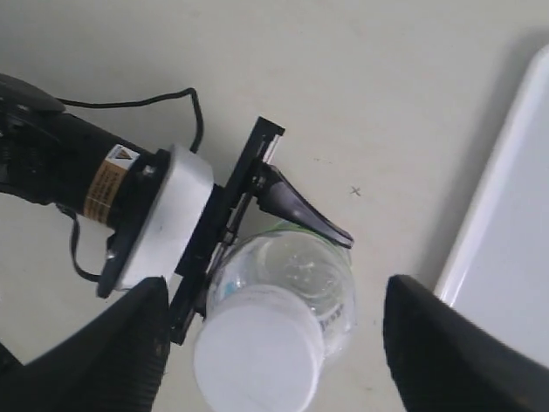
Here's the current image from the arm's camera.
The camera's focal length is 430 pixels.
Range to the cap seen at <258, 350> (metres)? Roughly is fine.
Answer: 0.13 meters
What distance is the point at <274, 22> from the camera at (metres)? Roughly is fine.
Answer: 0.36 meters
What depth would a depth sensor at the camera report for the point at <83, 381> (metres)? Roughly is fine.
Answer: 0.07 meters
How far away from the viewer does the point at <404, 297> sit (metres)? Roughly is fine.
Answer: 0.10 meters
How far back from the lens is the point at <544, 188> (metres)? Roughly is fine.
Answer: 0.33 meters
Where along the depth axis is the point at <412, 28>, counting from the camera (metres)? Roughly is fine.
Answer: 0.34 meters
